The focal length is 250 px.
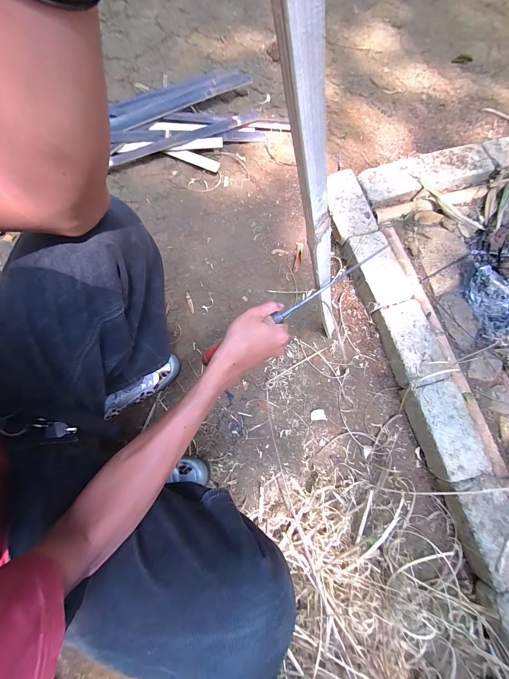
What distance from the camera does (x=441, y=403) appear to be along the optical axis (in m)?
0.58

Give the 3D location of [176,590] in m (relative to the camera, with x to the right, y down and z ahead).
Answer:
(-0.069, 0.224, 0.223)

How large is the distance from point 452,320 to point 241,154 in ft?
2.63

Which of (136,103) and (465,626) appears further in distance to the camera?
(136,103)

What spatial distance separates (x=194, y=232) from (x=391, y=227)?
1.894 feet

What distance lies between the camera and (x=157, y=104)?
836mm

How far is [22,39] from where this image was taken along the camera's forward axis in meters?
0.11

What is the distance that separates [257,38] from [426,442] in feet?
5.05

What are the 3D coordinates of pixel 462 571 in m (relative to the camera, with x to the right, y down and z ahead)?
(0.461, 0.513, 0.555)

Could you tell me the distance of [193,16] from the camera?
3.384 feet

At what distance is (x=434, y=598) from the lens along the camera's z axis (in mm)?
536

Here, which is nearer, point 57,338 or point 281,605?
point 281,605

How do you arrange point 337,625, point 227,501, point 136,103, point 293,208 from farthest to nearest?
1. point 136,103
2. point 293,208
3. point 337,625
4. point 227,501

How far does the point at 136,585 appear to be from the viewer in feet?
0.78

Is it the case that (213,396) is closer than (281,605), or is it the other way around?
(281,605)

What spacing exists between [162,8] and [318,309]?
1442 mm

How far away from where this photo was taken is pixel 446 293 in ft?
2.21

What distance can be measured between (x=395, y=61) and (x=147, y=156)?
105.4 cm

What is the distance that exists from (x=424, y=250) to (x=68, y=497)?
3.032 feet

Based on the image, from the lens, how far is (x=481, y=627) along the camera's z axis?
533mm

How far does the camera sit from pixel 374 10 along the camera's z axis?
1.08 metres

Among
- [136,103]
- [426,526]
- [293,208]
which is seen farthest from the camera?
[136,103]

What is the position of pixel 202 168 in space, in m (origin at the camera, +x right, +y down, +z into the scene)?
(-0.165, -0.536, 0.789)
